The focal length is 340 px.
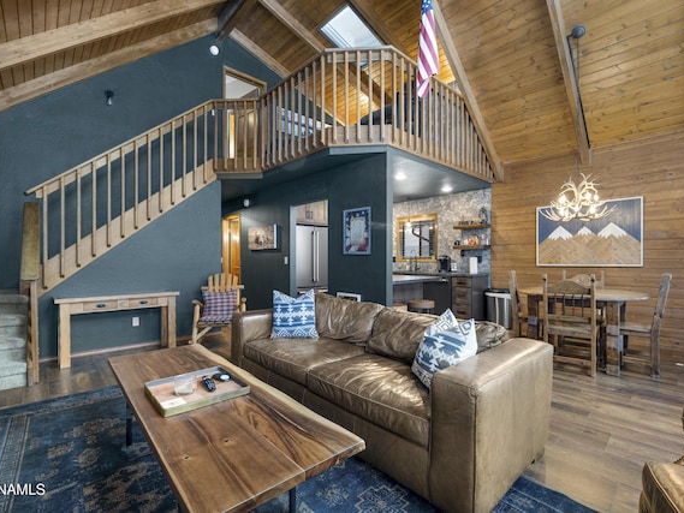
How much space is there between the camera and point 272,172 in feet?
16.9

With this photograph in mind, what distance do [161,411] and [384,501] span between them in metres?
1.15

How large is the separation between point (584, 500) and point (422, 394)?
922 mm

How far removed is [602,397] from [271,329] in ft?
9.68

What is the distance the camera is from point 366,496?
1.72m

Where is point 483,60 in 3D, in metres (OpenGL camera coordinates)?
(1.87, 2.60, -4.57)

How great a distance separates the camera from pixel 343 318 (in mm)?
3060

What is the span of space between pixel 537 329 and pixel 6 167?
7049 millimetres

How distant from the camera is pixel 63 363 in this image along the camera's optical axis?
3619 mm

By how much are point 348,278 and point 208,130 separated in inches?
147

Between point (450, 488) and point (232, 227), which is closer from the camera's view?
point (450, 488)

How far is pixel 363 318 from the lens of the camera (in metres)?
2.91

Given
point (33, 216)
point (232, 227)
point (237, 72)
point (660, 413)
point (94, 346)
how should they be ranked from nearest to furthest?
point (660, 413) < point (33, 216) < point (94, 346) < point (237, 72) < point (232, 227)

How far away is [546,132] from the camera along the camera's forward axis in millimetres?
5070

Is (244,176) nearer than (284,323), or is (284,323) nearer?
(284,323)

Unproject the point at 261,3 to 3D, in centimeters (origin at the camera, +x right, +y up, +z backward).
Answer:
(-128, 400, -534)

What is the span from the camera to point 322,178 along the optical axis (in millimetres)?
5037

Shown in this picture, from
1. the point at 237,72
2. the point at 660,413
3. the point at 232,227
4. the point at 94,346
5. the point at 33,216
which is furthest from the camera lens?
the point at 232,227

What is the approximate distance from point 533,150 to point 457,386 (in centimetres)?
514

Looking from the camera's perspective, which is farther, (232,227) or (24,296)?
(232,227)

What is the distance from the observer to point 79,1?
11.0ft

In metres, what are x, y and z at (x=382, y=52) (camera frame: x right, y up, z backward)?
(0.47, 2.40, -4.01)

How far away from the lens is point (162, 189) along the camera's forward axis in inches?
186
